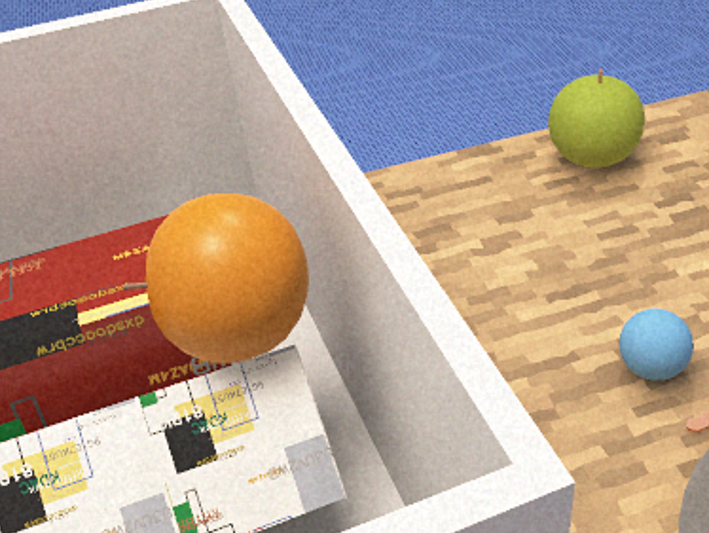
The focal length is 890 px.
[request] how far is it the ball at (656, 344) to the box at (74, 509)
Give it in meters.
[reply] 0.299
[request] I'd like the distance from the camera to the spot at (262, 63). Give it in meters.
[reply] 0.463
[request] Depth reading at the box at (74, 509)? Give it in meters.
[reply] 0.377
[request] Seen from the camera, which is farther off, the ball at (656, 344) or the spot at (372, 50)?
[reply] spot at (372, 50)
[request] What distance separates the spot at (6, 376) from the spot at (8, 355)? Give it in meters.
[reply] 0.012
